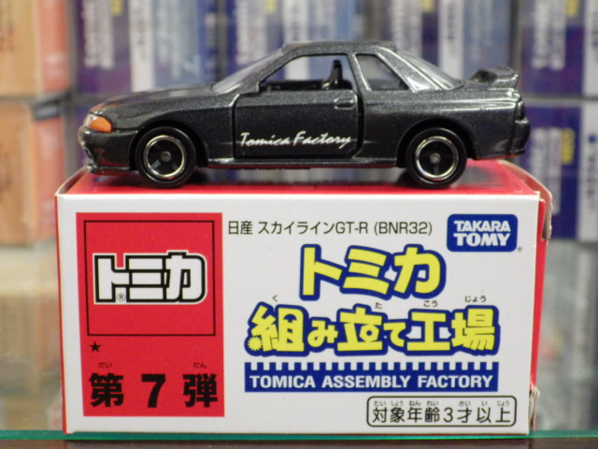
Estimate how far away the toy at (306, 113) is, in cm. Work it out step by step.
Opposite edges: (86, 116), (530, 122)
Actual size ≈ 7.8 cm
Size in pixels = √((530 − 86)² + (122 − 116)²) = 444 px
Focal length ≈ 1230 px
Distance = focal length × actual size ÷ size in pixels = 1230 × 7.8 ÷ 444 = 21.6 cm
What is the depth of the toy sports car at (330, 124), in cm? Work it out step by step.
Opposite edges: (83, 121), (530, 121)
Actual size ≈ 7.9 cm
Size in pixels = 530 − 83 = 447 px
Distance = focal length × actual size ÷ size in pixels = 1230 × 7.9 ÷ 447 = 21.7 cm
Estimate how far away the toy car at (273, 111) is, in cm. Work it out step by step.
Opposite edges: (86, 114), (529, 120)
Actual size ≈ 7.8 cm
Size in pixels = √((529 − 86)² + (120 − 114)²) = 443 px
Distance = focal length × actual size ÷ size in pixels = 1230 × 7.8 ÷ 443 = 21.7 cm
